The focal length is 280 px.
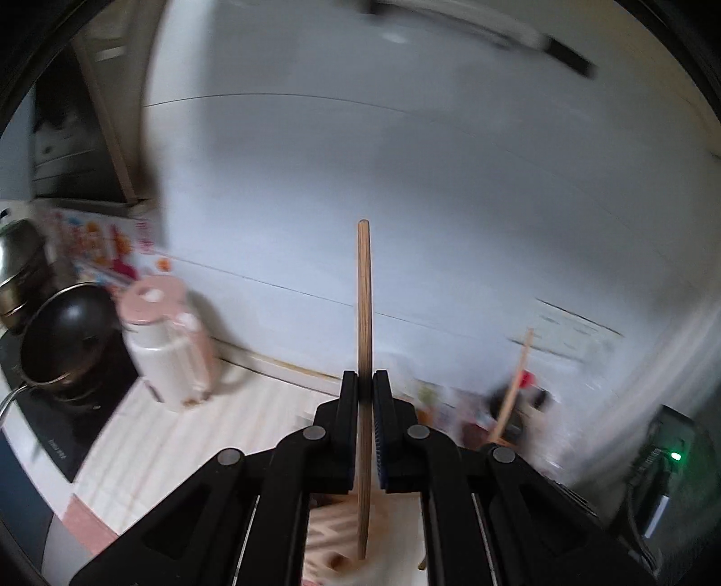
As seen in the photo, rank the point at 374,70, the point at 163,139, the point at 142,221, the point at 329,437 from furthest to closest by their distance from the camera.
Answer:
1. the point at 142,221
2. the point at 163,139
3. the point at 374,70
4. the point at 329,437

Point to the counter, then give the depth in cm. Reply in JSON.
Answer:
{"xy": [189, 433], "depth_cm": 40.5}

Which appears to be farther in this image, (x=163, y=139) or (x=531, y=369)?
(x=531, y=369)

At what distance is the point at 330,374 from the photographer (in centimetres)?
55.4

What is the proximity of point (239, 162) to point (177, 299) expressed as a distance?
22.8 centimetres

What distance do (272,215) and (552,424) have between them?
0.62m

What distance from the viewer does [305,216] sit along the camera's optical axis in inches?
14.53

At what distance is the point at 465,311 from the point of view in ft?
1.38

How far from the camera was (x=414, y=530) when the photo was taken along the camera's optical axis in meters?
0.35

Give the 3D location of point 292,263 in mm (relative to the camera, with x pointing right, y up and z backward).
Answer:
(-109, 65, -417)

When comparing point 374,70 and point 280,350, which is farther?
point 280,350

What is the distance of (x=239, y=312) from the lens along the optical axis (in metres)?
0.49

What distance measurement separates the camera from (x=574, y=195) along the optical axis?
279mm

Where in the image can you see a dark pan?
(68, 337)

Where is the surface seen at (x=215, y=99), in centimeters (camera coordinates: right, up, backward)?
(-21.3, 29.7, -27.1)

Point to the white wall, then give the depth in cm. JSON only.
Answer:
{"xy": [406, 157], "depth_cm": 30.4}

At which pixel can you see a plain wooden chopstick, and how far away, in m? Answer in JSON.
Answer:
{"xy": [364, 288], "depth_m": 0.131}

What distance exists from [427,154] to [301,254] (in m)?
0.23

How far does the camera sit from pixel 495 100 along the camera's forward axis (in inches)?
9.36

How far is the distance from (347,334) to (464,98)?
40.9 cm

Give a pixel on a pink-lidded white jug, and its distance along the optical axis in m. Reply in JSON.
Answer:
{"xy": [165, 342], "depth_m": 0.348}

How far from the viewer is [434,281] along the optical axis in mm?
399
